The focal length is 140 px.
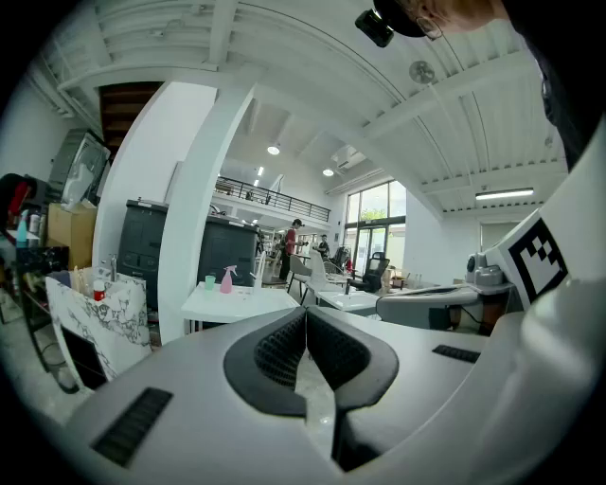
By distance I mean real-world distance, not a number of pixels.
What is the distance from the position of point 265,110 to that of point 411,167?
5374mm

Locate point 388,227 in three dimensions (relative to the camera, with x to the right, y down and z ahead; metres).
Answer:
(3.352, -0.504, 5.157)

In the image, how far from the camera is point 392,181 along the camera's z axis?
510.8 cm

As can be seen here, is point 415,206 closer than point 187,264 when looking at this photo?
No

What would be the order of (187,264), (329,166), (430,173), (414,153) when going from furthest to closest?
(329,166) → (430,173) → (414,153) → (187,264)

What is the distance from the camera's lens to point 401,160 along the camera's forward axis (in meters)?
1.915

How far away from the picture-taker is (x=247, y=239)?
1.255 metres

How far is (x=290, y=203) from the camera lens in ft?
22.250

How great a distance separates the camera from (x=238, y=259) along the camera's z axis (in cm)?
119.8

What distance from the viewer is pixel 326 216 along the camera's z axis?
7.731 metres

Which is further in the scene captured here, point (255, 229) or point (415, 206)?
point (415, 206)

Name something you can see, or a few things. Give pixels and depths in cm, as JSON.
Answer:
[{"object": "pink spray bottle", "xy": [227, 278], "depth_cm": 95.6}]

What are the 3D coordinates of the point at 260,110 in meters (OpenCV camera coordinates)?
(-1.620, -4.921, 4.158)

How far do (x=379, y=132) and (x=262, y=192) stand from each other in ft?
18.553

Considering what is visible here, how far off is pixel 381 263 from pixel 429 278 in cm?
244.2

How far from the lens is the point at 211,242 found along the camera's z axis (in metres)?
1.054

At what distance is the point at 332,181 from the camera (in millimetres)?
7413

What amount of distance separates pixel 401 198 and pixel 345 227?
301.1 centimetres
